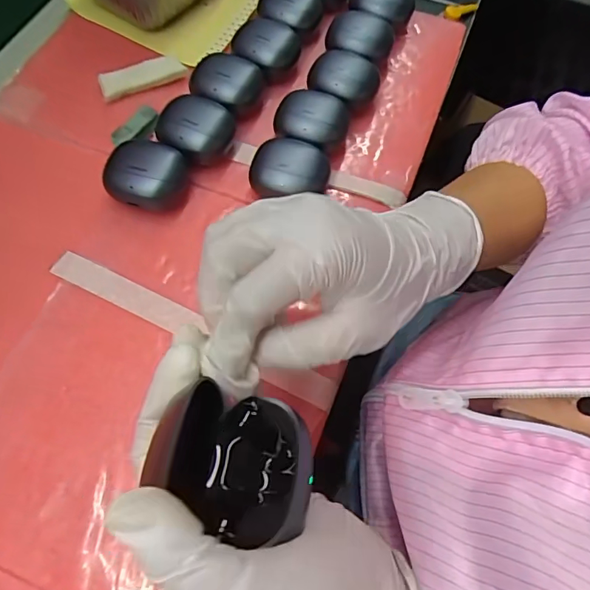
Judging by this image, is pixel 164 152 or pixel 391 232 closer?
pixel 391 232

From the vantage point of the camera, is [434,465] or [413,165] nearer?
[434,465]

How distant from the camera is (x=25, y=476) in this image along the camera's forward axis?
26.5 cm

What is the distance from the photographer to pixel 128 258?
12.66 inches

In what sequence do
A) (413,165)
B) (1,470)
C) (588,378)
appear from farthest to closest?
(413,165), (1,470), (588,378)

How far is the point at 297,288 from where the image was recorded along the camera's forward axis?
7.14 inches

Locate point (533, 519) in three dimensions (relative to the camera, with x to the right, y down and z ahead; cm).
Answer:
(8.6, 8.1, 16.6)

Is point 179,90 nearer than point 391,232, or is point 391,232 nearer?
point 391,232

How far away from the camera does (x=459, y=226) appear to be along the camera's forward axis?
0.792 ft

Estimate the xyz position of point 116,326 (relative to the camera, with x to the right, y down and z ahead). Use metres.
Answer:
(-0.117, 0.021, 0.300)

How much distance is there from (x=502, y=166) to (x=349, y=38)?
18.6 cm

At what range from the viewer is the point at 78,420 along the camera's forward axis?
27.8 cm

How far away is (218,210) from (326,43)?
0.614 feet

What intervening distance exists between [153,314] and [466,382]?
0.656ft

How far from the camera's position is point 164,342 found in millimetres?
296

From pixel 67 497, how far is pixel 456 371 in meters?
0.225

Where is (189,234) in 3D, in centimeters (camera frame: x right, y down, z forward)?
(-7.6, -4.3, 32.9)

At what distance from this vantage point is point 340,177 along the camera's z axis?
0.358 m

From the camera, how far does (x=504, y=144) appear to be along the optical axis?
29.6 cm

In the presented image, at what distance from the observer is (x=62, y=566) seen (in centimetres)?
24.7

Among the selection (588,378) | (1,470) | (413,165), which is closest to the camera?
(588,378)

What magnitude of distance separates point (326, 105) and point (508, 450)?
0.885ft
